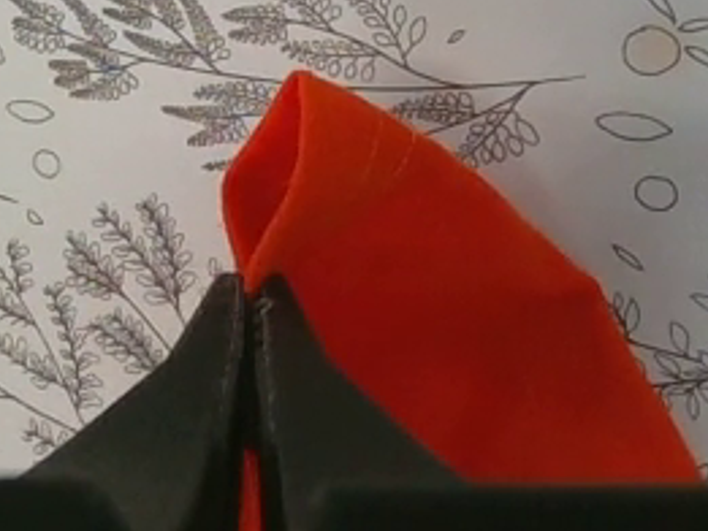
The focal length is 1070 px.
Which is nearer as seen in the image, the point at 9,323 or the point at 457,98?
the point at 457,98

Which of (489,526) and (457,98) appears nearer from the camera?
(489,526)

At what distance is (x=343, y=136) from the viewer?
0.149 meters

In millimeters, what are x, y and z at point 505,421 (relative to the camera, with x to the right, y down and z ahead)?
(23, 23, 166)

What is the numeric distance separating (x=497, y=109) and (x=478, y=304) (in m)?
0.035

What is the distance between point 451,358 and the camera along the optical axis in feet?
0.541

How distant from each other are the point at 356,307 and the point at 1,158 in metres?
0.096

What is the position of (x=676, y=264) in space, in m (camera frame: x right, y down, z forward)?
(0.051, -0.001, 0.175)

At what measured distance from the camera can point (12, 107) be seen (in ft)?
0.694

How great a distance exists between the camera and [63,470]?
81 mm

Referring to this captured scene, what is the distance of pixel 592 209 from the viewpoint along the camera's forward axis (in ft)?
0.583

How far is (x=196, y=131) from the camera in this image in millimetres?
199

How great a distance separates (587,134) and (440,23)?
0.031m

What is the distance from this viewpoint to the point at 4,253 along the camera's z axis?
219mm

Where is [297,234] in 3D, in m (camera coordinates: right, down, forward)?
(-0.008, -0.005, 0.149)

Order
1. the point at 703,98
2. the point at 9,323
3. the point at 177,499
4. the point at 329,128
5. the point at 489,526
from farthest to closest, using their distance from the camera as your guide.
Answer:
the point at 9,323 → the point at 703,98 → the point at 329,128 → the point at 177,499 → the point at 489,526

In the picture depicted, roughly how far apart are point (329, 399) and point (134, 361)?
0.398ft

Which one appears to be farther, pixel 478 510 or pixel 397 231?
pixel 397 231

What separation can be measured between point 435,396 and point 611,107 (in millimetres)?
55

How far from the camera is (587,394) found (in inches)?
6.69

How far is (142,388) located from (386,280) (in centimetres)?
6.6

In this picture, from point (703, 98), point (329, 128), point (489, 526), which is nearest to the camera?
point (489, 526)

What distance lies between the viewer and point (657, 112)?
17.2 centimetres
